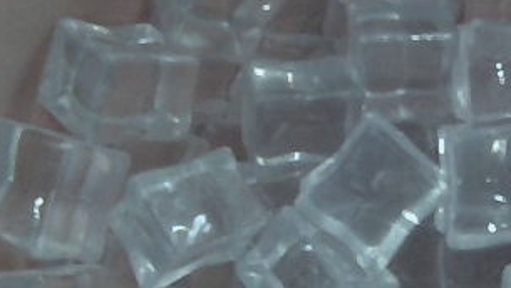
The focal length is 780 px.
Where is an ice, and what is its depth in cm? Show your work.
Pixel: (46, 188)
Edge pixels: (25, 252), (61, 135)
Apparent size = sqrt((61 - 25)^2 + (252 - 135)^2) = 122 px
True size ≈ 2.4 cm
Depth = focal length * true size / apparent size = 780 * 2.4 / 122 = 15.3 cm
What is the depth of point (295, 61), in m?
0.166
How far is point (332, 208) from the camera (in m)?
0.158
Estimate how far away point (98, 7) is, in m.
0.156
